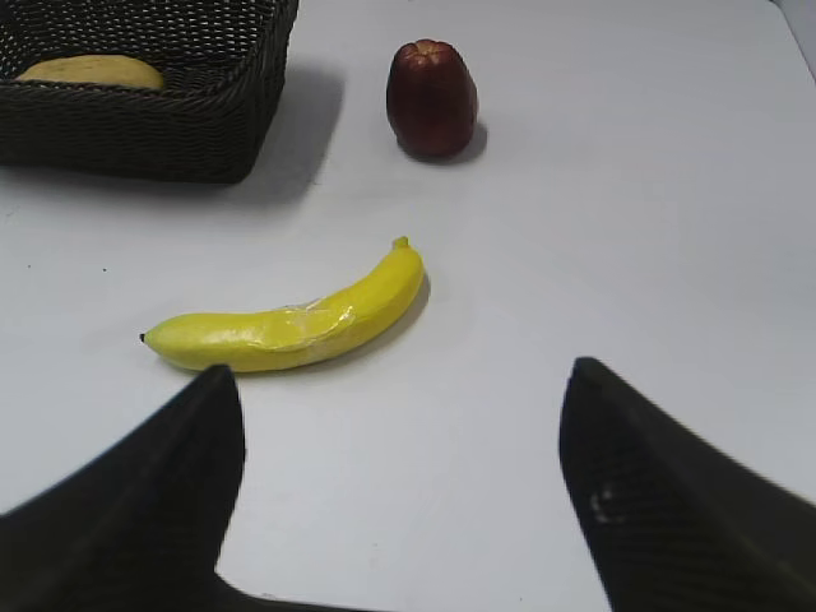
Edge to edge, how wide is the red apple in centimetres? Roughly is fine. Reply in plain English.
In reality, the red apple is 7 cm wide.
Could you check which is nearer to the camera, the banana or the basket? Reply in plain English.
Looking at the banana and the basket, what sits nearer the lens is the banana.
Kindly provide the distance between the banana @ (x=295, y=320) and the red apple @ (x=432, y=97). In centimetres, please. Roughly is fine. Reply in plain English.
The vector from the banana to the red apple has a length of 20 cm.
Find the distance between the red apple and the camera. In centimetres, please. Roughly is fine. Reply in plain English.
The red apple sits 45 cm from the camera.
